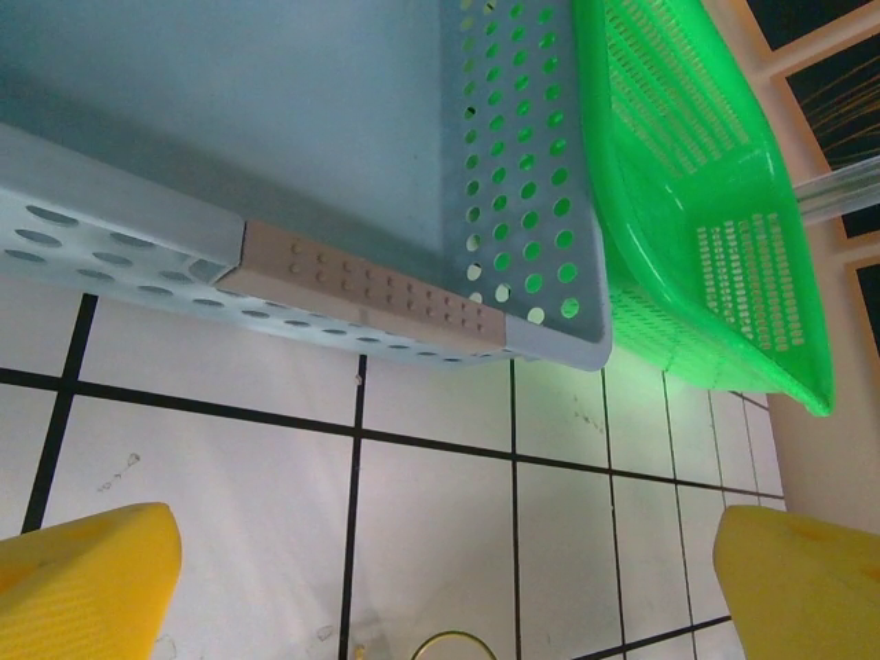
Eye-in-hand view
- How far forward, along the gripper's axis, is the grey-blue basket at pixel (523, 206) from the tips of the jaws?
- Projected onto the approach axis, the distance from the fingertips to the grey-blue basket at pixel (523, 206) comes to 17.1 cm.
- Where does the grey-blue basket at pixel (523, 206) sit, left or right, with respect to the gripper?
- The lateral correction needed for the grey-blue basket at pixel (523, 206) is to the right.
